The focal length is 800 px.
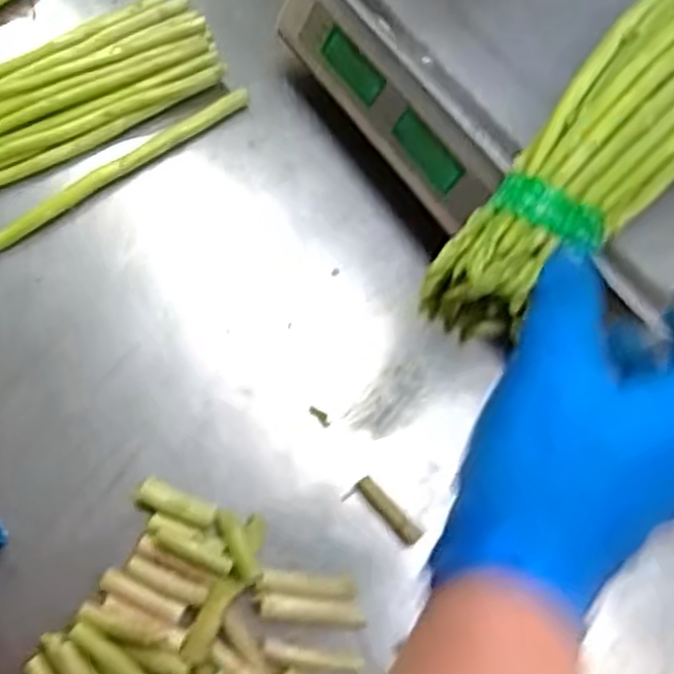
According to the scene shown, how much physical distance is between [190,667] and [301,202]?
0.313m

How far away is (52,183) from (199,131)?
0.118 metres

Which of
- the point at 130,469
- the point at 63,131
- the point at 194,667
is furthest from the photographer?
the point at 63,131

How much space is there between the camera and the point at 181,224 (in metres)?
0.557

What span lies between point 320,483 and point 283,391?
0.063 metres

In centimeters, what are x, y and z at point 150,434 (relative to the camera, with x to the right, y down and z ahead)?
(-12.3, 6.2, 51.6)

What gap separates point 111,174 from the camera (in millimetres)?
563

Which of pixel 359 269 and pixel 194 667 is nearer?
pixel 194 667

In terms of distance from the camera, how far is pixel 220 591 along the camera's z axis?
470 millimetres

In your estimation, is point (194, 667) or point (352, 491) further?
point (352, 491)

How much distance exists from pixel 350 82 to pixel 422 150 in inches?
2.85

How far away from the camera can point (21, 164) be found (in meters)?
0.549

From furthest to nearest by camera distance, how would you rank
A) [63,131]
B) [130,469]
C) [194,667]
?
[63,131]
[130,469]
[194,667]

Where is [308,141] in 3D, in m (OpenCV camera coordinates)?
(-0.024, -0.149, 0.603)

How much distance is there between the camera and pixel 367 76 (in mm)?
541

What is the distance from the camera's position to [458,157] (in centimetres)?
51.2

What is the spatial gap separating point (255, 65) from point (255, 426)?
0.292m

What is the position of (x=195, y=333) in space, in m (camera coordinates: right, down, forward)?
(-0.098, -0.003, 0.540)

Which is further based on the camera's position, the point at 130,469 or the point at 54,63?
the point at 54,63

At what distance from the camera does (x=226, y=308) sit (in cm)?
54.8

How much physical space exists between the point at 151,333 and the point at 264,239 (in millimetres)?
105

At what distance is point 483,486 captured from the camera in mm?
284

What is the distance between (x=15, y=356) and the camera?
0.508 meters
